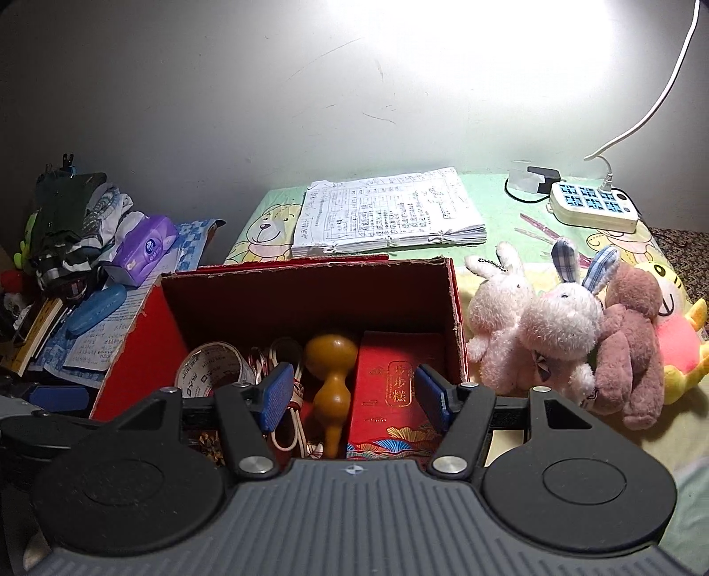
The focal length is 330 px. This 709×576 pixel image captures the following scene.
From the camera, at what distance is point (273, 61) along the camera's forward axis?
1.628ft

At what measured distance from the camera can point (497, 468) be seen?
53mm

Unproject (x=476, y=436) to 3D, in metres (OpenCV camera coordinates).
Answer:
(0.027, 0.034, 0.067)

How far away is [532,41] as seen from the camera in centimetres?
40.4

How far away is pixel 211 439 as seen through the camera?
271mm

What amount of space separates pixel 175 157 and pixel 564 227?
0.834 meters

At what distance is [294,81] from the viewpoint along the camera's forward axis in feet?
1.727

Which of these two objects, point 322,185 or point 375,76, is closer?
point 375,76

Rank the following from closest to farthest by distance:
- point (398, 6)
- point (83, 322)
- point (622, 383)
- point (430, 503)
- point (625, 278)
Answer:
1. point (430, 503)
2. point (622, 383)
3. point (625, 278)
4. point (398, 6)
5. point (83, 322)

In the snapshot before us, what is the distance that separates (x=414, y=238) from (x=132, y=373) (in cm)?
40.7

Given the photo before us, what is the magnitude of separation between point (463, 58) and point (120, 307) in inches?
31.15

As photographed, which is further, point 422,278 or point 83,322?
point 83,322

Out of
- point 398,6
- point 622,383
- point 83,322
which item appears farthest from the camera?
point 83,322

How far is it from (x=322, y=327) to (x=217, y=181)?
1.791 ft

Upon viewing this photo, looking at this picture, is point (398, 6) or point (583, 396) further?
point (398, 6)

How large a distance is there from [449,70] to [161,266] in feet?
2.196

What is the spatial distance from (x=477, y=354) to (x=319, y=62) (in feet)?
1.793

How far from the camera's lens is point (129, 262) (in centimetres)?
52.0

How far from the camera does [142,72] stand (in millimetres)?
491

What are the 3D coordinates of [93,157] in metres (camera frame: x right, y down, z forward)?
(-0.730, -0.365, 0.639)

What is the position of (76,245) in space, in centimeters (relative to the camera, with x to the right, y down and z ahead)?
(-60.3, -9.3, 51.3)

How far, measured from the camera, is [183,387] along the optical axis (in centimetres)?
30.7

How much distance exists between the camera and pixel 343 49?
0.475m
